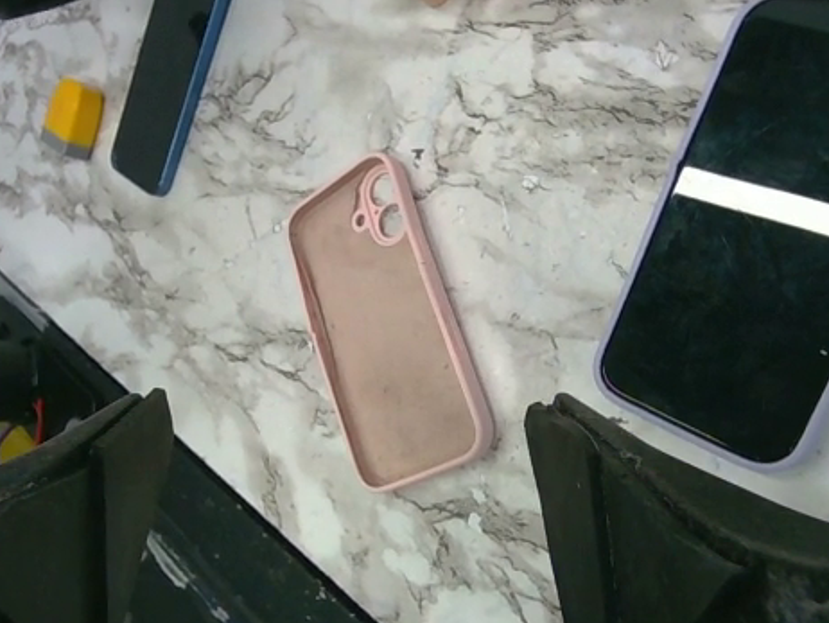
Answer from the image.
Question: Holding the gripper still, which way must the flat-lying phone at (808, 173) be shifted, right or left as the camera sees it, to end up at the gripper?
Answer: left

Question: Were the flat-lying phone dragged directly toward the gripper, would it drift left or right in this view?
Answer: left

